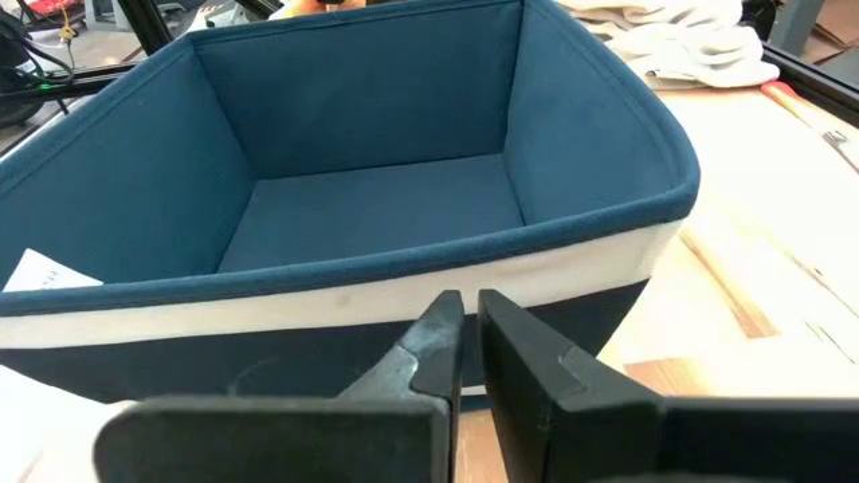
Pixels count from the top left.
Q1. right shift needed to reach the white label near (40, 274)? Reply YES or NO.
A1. NO.

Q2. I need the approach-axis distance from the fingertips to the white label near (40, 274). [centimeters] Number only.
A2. 8.4

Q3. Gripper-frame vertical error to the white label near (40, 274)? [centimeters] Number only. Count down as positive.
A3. 2.8

